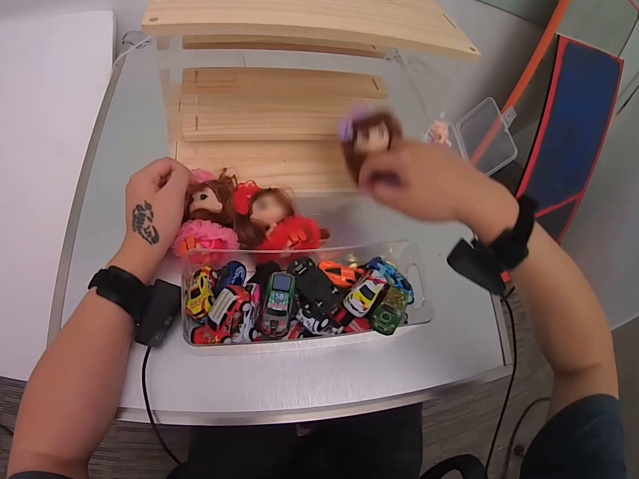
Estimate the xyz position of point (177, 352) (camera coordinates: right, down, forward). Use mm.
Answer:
(-150, 127, 358)

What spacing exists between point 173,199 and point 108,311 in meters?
0.137

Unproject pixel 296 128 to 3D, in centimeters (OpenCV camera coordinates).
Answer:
(-3.0, -15.3, 48.2)

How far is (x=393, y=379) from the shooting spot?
40.0 centimetres

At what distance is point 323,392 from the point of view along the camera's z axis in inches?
14.78

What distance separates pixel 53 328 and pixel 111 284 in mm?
109

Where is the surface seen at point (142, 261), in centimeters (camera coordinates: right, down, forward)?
(-17.8, 2.6, 33.3)

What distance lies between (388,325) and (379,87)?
35.4 cm

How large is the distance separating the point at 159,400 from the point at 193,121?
0.352 m

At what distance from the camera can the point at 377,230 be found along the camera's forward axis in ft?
1.644

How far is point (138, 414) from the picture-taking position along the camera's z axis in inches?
13.02

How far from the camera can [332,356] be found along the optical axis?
1.293ft

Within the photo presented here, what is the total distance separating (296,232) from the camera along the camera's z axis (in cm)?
38.9

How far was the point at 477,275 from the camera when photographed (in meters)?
0.341

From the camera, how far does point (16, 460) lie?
0.598 feet

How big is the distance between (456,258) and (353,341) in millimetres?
149

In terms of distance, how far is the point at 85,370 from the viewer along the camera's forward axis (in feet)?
0.860

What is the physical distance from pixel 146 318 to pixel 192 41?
35.4 centimetres
